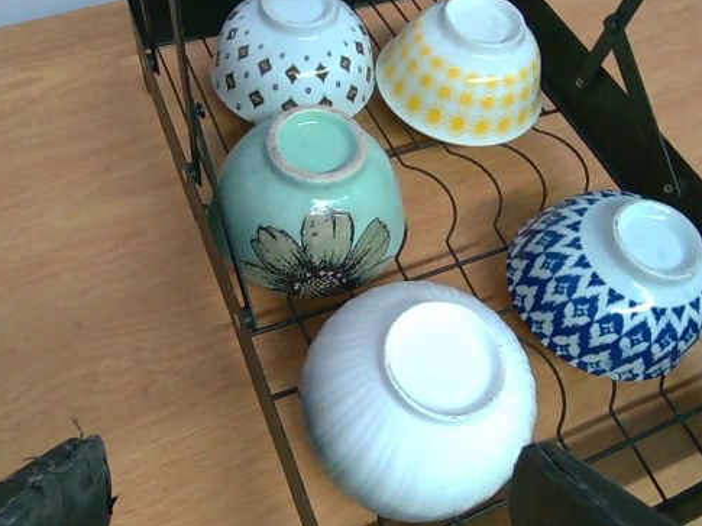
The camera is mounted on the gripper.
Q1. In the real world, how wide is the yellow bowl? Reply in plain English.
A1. roughly 0.099m

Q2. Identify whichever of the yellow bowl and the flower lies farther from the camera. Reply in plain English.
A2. It's the yellow bowl.

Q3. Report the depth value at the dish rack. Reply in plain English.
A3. Approximately 0.323m.

